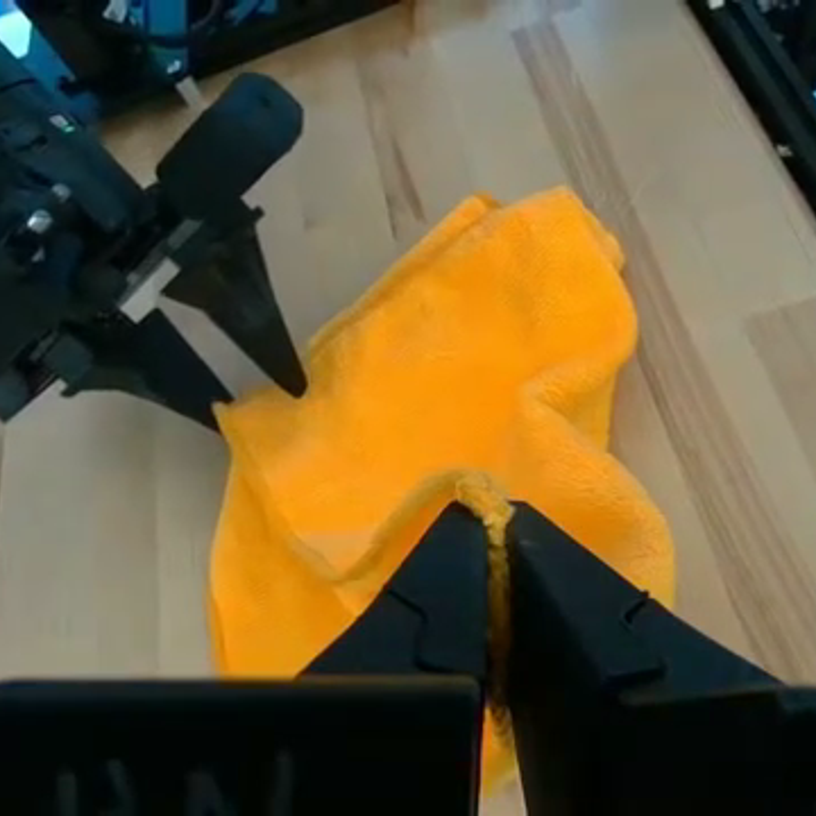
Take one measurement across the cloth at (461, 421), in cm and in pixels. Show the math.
Actual size ≈ 16.5 cm
Opposite edges: (232, 464), (613, 393)
Size in pixels = sqrt((613 - 232)^2 + (464 - 393)^2) = 388 px
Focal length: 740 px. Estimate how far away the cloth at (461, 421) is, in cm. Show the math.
Depth = focal length * actual size / size in pixels = 740 * 16.5 / 388 = 31.5 cm
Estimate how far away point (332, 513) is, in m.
0.300
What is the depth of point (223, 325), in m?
0.301
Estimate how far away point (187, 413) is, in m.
0.331
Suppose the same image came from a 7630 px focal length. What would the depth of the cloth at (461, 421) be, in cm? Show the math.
Depth = focal length * actual size / size in pixels = 7630 * 16.5 / 388 = 324.5 cm
